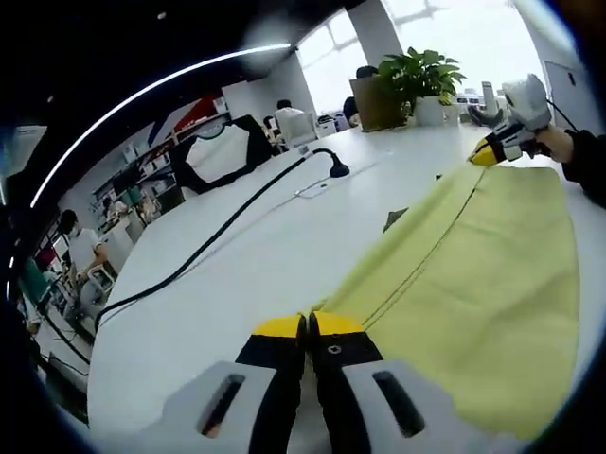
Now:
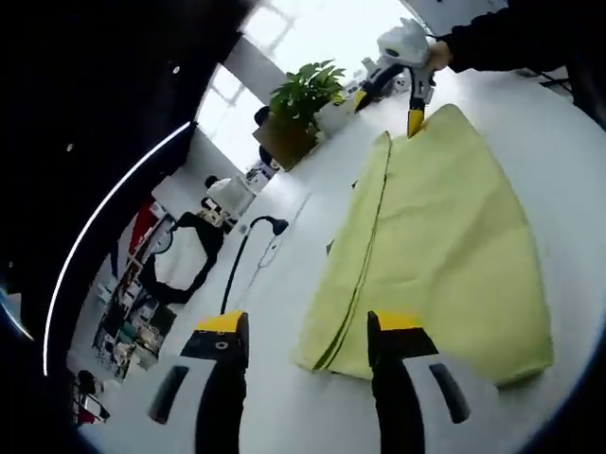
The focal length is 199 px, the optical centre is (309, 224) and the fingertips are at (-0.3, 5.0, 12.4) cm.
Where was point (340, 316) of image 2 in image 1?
[382, 295]
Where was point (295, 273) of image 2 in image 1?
[337, 222]
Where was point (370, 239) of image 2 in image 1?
[442, 237]
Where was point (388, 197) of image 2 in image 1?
[472, 208]
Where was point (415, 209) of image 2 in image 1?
[496, 237]
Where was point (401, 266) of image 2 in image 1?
[466, 284]
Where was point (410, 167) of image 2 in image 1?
[500, 197]
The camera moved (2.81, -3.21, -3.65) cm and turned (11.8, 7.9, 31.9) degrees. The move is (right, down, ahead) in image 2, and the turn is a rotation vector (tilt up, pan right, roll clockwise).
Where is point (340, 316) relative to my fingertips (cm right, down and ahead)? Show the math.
In image 1: (382, 295)
Lens distortion: small
With the camera's turn undone = (382, 295) rotated by (-11.8, -7.9, -31.9) degrees = (395, 293)
Shift in x = 395 - 340 = 55 px
Pixels from centre = 395 - 309 = 86 px
Depth = (focal length * move right - pixels from centre * move ahead) / shift = (199 * 2.81 - 86 * (-3.65)) / 55 = (559.19 - (-313.9)) / 55 = 873.09 / 55 = 15.9 cm
Right of the camera ≈ 2.7 cm
Down from the camera ≈ 8.0 cm
Offset = (right, down, depth) - fingertips = (2.7, 8.0, 15.9) - (-0.3, 5.0, 12.4) = (3.0, 3.0, 3.5) cm
Between the fingers? no
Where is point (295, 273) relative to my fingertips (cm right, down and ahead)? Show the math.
In image 1: (337, 222)
Lens distortion: small
With the camera's turn undone = (337, 222) rotated by (-11.8, -7.9, -31.9) degrees = (317, 254)
Shift in x = 317 - 295 = 22 px
Pixels from centre = 317 - 309 = 8 px
Depth = (focal length * move right - pixels from centre * move ahead) / shift = (199 * 2.81 - 8 * (-3.65)) / 22 = (559.19 - (-29.2)) / 22 = 588.39 / 22 = 26.7 cm
Right of the camera = (x - centre x) * depth / focal length = (295 - 309) * 26.7 / 199 = -1.9 cm
Down from the camera = (y - centre y) * depth / focal length = (273 - 224) * 26.7 / 199 = 6.6 cm
Offset = (right, down, depth) - fingertips = (-1.9, 6.6, 26.7) - (-0.3, 5.0, 12.4) = (-1.6, 1.6, 14.3) cm
Between the fingers? no
